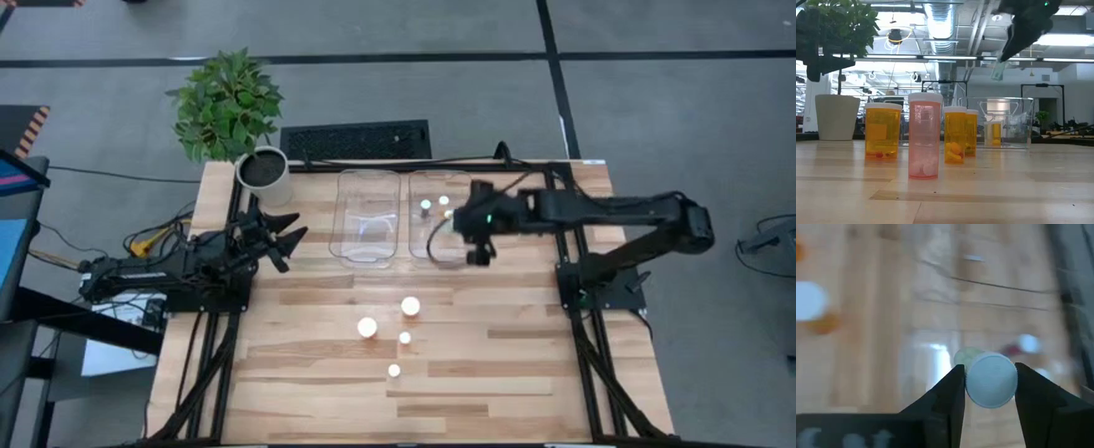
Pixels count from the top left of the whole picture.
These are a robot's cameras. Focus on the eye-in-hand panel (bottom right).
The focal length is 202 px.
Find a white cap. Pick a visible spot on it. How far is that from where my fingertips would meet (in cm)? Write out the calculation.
Where the fingertips would meet: at (980, 371), depth: about 10.9 cm
White cap: at (991, 379), depth: about 9.4 cm
Forward = object depth - fingertip depth = 9.4 - 10.9 = -1.5 cm
Right of the fingertips: about 0.4 cm
Down from the fingertips: about 0.1 cm
Straight-line distance = sqrt(forward^2 + right^2 + down^2) = sqrt((-1.5)^2 + 0.4^2 + 0.1^2) = 1.6 cm
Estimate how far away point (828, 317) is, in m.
0.244
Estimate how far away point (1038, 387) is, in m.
0.075
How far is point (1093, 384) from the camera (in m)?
0.389
